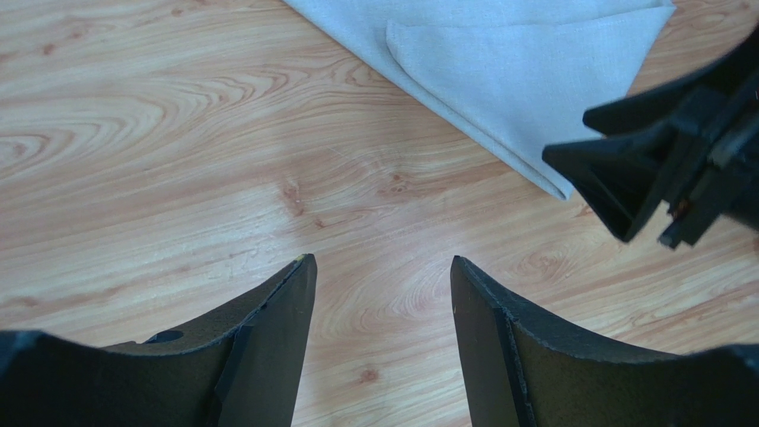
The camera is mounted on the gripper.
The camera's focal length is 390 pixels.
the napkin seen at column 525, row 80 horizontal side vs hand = right
